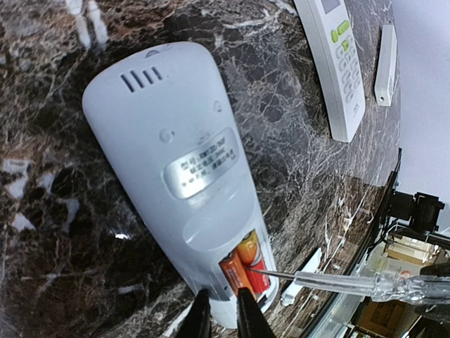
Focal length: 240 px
Are both of these false from the camera's view: 'the long white remote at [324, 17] is right of the gripper' and 'the gripper is left of the long white remote'? no
Suppose two copies of the long white remote slid sideways at the same speed in opposite directions. Which way, right or left, is the one that exits the photo first going? right
